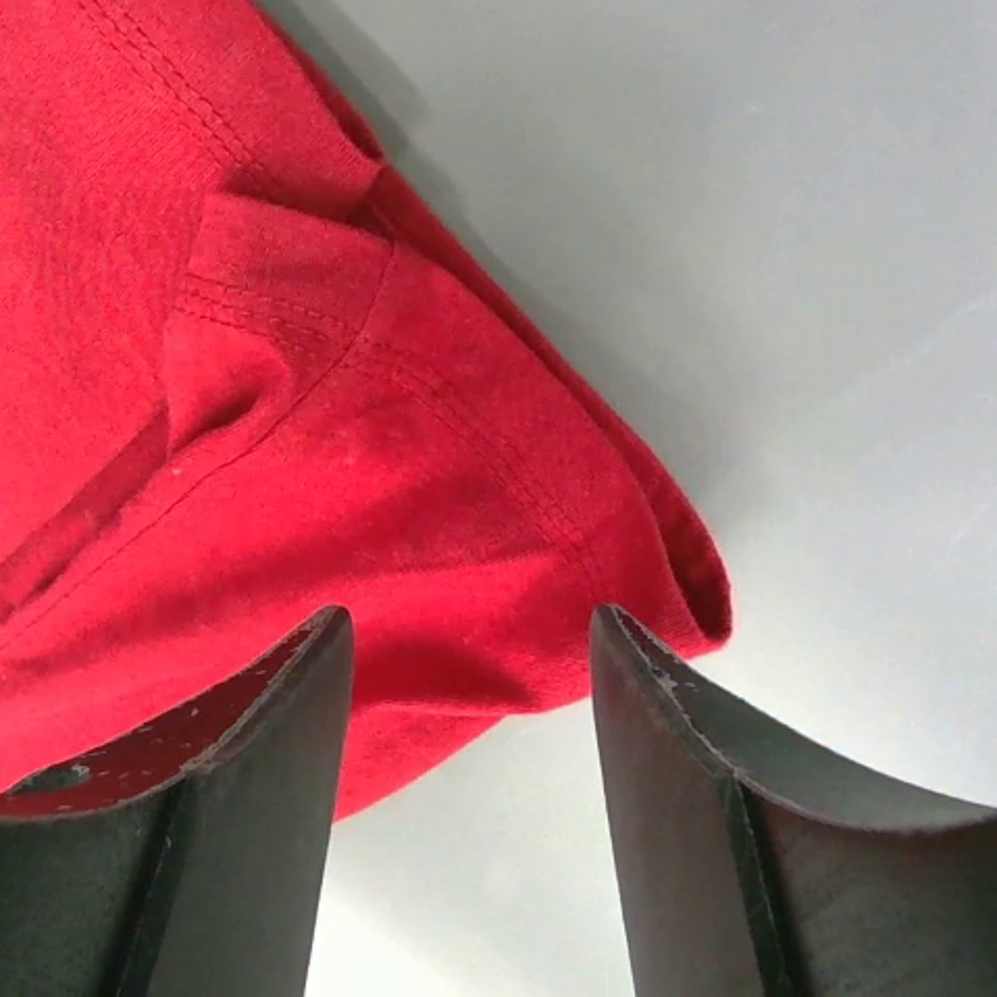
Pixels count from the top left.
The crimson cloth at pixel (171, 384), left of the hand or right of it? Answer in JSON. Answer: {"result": "left"}
